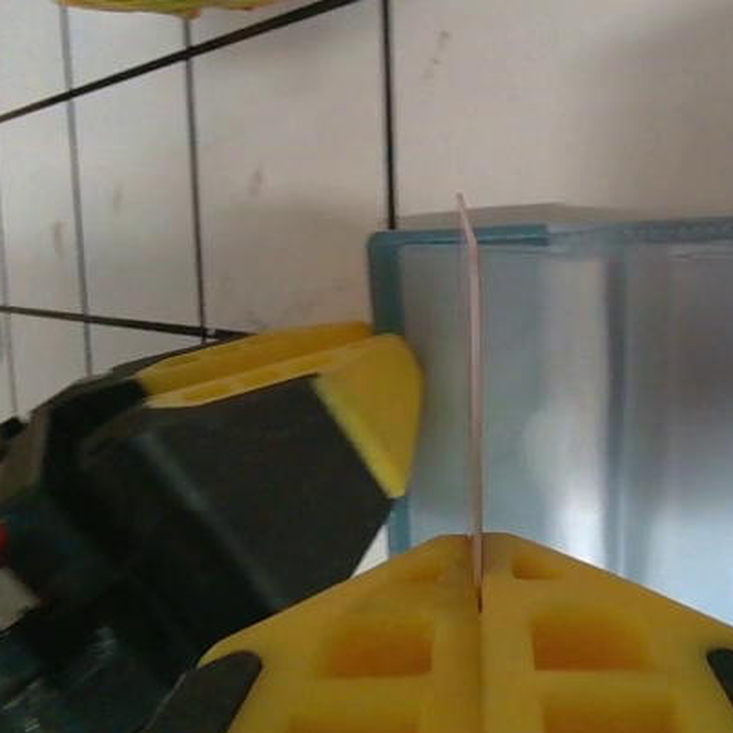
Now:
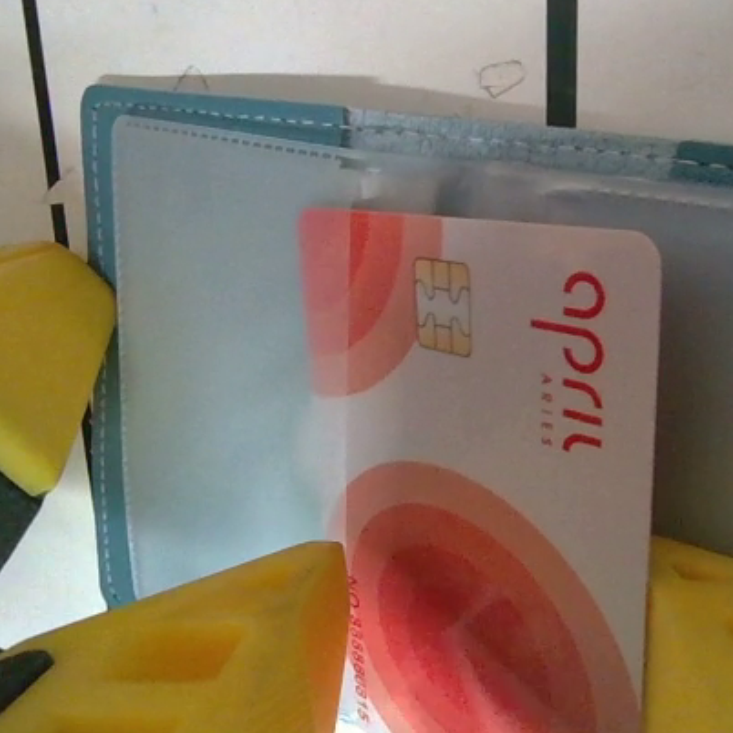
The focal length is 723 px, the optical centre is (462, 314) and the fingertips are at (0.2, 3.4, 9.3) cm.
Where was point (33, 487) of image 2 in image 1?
[391, 492]
